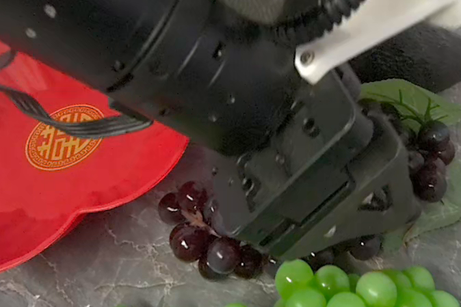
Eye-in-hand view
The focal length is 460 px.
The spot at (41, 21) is 18.8 cm above the table.
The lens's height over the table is 25.5 cm.
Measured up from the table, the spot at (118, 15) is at 18.4 cm.
